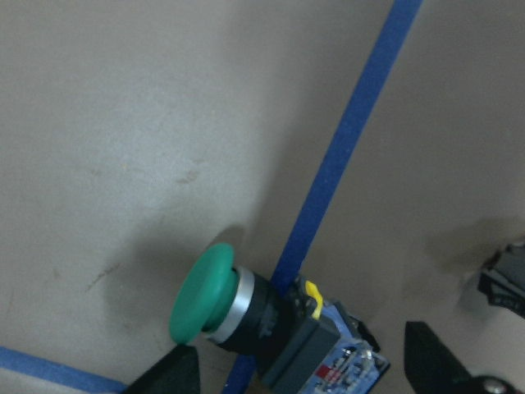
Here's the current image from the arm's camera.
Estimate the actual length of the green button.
4 centimeters.

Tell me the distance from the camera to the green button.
13 centimeters.

